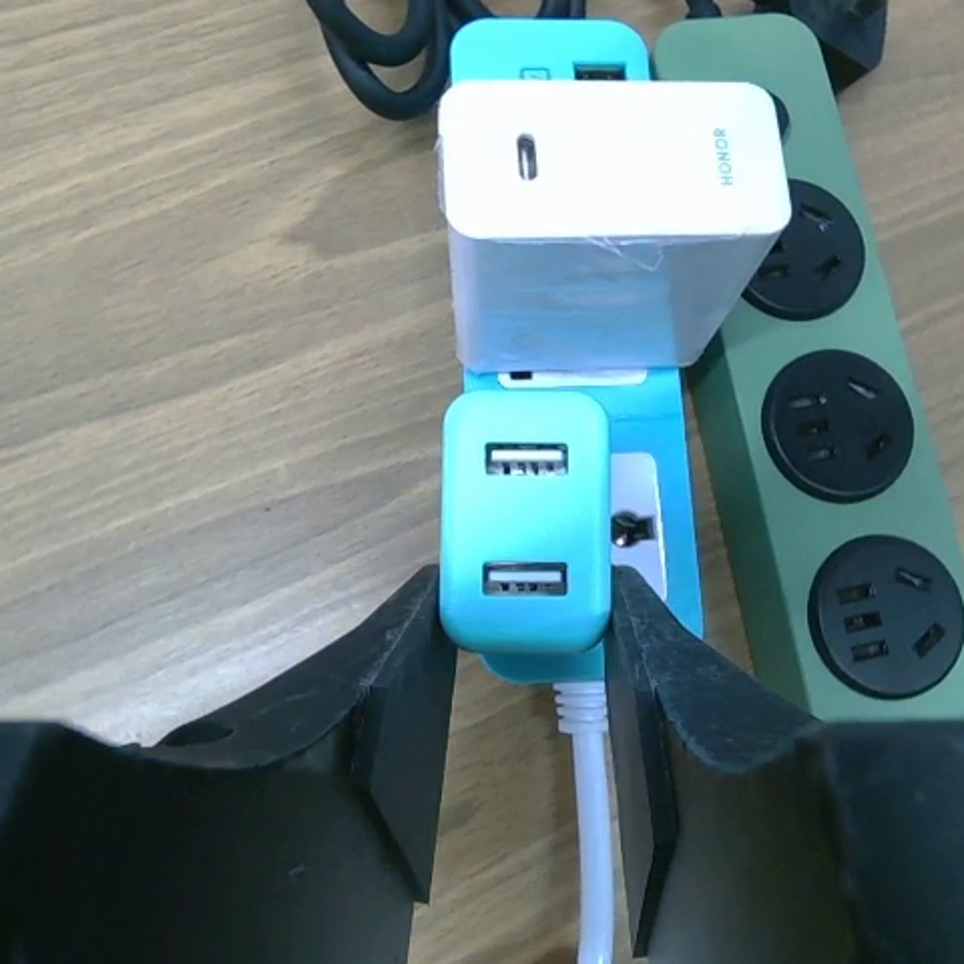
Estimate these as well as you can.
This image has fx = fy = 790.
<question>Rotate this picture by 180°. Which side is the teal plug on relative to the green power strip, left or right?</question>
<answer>Right.</answer>
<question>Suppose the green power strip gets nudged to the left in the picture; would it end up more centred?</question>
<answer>Yes.</answer>
